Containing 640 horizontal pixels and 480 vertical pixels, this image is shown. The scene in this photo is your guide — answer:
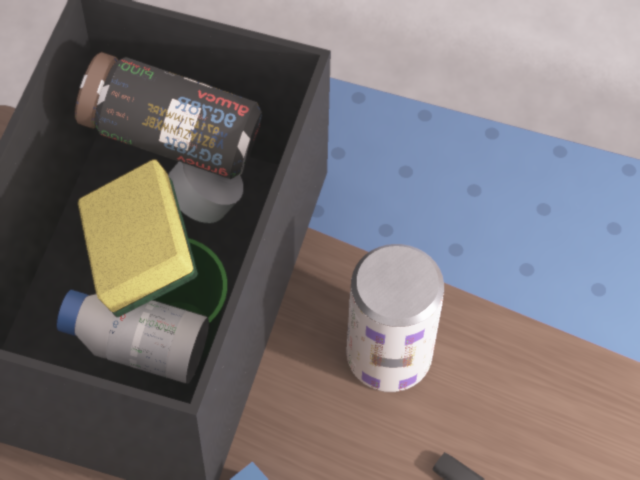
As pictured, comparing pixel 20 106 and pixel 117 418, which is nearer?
pixel 117 418

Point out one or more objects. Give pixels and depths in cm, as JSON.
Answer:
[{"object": "sponge", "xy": [136, 239], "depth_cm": 103.8}, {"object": "cylinder", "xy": [204, 192], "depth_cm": 112.6}]

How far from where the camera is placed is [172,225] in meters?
1.033

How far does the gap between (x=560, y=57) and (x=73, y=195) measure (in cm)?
117.8

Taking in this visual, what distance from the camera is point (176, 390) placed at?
115.6cm

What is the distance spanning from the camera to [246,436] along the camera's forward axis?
1142mm

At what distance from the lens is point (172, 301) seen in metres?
1.186

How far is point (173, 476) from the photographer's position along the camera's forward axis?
108.5cm

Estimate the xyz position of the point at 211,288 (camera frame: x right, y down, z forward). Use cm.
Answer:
(-8.2, 3.7, 114.8)

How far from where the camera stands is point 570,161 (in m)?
1.267

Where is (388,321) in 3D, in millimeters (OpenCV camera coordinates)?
(48, 57, 1056)

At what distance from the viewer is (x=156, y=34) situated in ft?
3.759

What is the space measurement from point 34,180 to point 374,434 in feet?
1.049

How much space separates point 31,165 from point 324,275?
0.812 ft

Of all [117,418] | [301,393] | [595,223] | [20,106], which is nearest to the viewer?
[117,418]

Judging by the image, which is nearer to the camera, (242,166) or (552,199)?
(242,166)

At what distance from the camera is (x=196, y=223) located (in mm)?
1228
